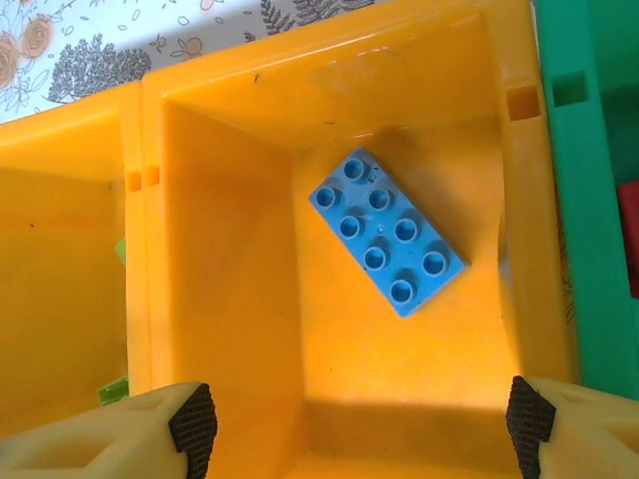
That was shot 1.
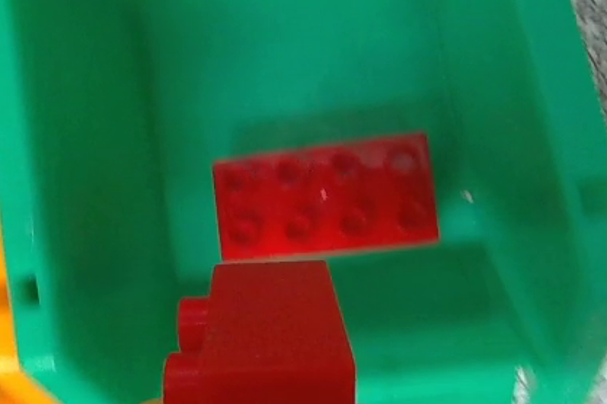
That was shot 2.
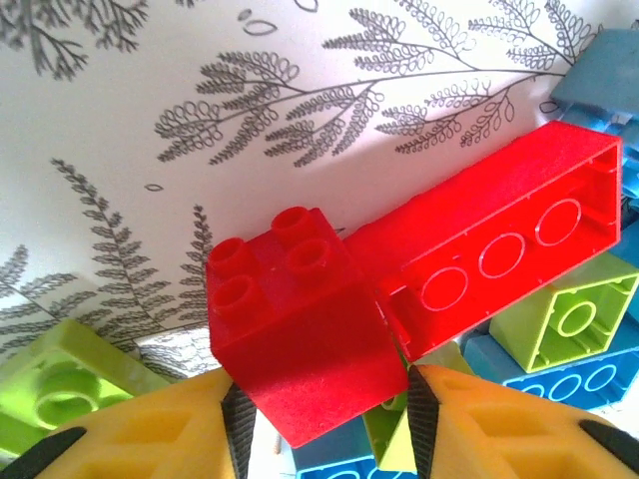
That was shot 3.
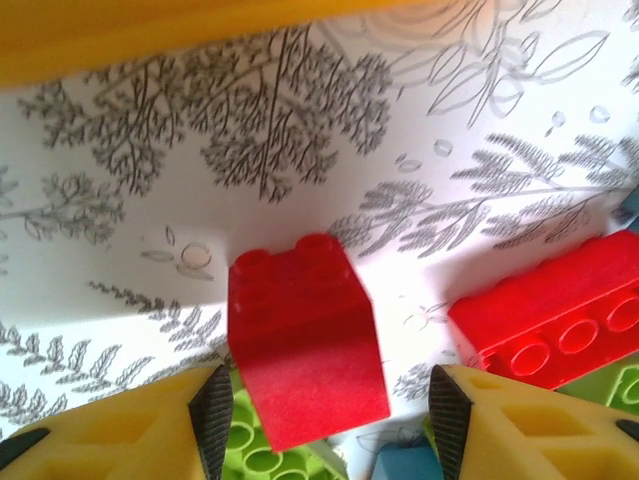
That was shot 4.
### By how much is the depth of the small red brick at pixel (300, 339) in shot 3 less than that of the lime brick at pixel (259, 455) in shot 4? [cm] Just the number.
5

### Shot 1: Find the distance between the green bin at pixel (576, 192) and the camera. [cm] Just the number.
9

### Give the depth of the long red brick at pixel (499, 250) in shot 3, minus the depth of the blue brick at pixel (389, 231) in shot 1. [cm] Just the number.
-7

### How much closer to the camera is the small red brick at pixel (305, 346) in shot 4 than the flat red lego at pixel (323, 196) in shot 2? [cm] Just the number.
8

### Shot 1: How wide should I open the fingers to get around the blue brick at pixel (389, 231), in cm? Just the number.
3

